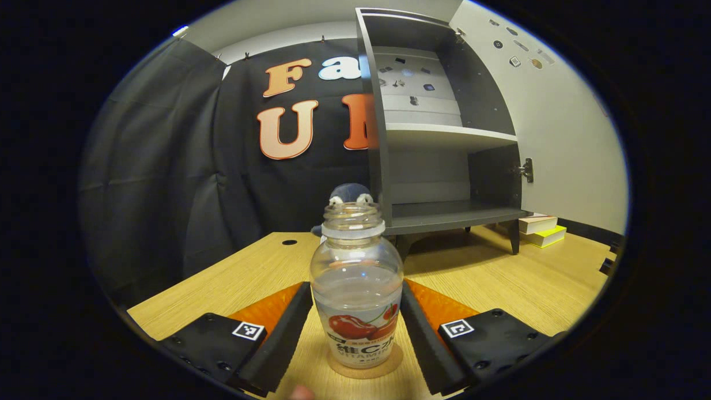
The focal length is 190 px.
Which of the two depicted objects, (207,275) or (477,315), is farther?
(207,275)

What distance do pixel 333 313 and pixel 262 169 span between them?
856mm

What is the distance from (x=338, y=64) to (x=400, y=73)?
1.389 ft

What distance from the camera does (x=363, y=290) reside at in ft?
0.33

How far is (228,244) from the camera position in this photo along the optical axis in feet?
2.46

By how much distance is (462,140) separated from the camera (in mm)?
362

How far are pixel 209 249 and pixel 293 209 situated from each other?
49.7 centimetres

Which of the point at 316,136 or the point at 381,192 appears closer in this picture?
the point at 381,192

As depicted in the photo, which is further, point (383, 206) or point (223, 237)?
point (223, 237)

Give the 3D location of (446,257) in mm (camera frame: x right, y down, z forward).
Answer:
(244, 174, 426)

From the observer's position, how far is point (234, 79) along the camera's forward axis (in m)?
0.72

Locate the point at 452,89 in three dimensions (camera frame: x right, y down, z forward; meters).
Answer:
(0.405, -0.519, 0.556)

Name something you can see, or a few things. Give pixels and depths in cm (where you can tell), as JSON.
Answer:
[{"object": "round coaster", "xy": [366, 368]}, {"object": "desk", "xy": [501, 285]}, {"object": "bottle", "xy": [356, 290], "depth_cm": 9.9}]

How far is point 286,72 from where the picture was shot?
2.456 ft

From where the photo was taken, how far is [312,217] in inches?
31.49

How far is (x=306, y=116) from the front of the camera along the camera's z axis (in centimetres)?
74.9

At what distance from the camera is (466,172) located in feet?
1.87

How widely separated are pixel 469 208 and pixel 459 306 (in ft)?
1.37
